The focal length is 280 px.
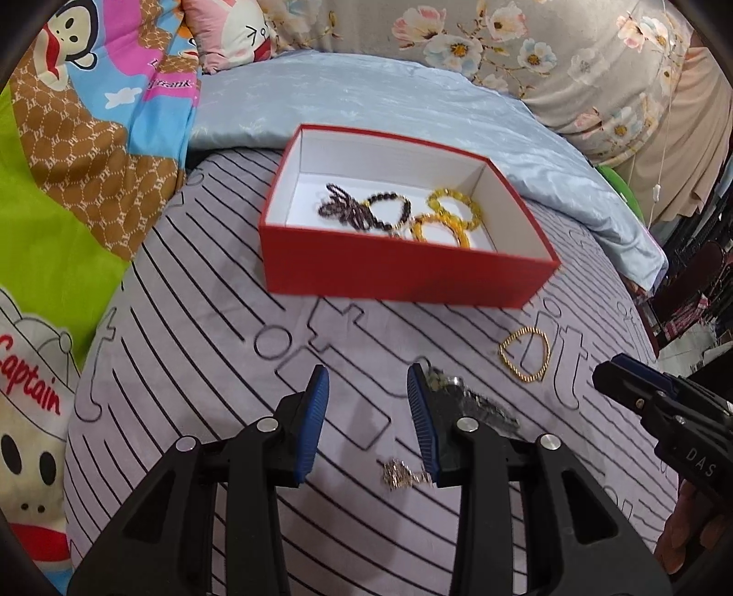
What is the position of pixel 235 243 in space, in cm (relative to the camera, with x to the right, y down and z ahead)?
(-11.3, -4.7, 22.1)

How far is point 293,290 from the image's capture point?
20.0cm

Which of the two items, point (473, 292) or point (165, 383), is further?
point (473, 292)

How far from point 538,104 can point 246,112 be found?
3.770 feet

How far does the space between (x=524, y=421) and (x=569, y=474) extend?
0.152 m

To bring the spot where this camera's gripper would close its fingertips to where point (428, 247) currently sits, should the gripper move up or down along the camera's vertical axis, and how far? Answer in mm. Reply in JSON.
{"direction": "up", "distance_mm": 66}

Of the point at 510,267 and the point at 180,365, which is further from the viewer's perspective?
the point at 510,267

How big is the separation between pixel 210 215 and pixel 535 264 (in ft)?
0.952

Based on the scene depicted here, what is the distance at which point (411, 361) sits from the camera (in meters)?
0.191

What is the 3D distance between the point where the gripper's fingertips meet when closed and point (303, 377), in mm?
58

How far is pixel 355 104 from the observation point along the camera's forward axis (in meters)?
0.400

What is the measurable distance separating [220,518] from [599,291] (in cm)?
46.6

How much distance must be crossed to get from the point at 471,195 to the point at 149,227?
0.414 metres

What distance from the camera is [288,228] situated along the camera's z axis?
0.502ft

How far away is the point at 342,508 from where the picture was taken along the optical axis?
128mm

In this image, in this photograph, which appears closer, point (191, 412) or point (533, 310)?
point (191, 412)

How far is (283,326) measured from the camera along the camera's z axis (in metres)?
0.188

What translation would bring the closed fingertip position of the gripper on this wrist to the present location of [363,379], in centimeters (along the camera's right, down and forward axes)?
(-0.1, 1.8, 4.7)

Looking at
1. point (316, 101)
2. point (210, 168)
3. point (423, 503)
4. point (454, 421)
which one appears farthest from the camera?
point (316, 101)

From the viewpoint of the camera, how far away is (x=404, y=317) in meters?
0.211

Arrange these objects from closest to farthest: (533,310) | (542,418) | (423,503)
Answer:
(423,503)
(542,418)
(533,310)

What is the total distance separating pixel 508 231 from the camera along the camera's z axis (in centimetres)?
26.3

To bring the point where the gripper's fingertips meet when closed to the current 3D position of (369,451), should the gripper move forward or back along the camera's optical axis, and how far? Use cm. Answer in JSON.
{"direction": "forward", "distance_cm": 2.1}

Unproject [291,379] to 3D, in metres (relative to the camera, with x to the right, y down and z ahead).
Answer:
(-0.047, 0.051, 0.167)

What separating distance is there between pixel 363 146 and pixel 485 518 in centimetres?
32.5

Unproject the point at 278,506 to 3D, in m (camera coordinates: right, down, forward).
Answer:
(-0.049, 0.117, 0.121)

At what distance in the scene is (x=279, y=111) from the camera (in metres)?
0.332
